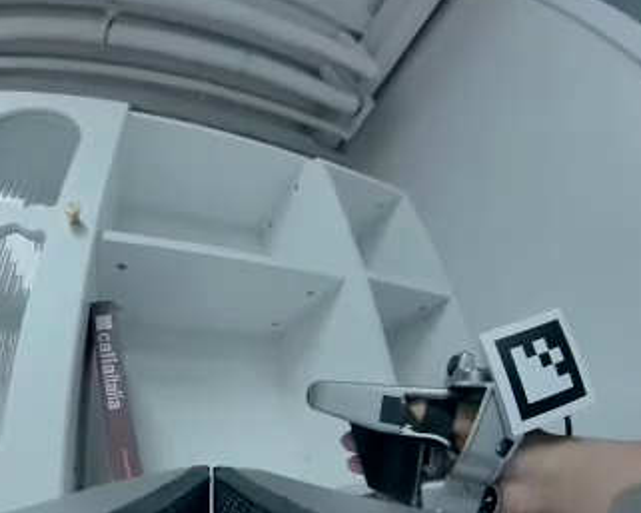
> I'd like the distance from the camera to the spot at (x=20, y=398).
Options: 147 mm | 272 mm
147 mm
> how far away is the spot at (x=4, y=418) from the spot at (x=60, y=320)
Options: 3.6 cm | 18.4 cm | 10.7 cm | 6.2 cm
10.7 cm
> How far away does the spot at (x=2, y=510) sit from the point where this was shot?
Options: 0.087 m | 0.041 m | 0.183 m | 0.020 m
0.087 m
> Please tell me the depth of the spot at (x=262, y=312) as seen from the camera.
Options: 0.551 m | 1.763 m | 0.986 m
0.551 m
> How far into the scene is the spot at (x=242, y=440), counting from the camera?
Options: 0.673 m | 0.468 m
0.468 m
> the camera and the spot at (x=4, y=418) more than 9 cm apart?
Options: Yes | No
Yes
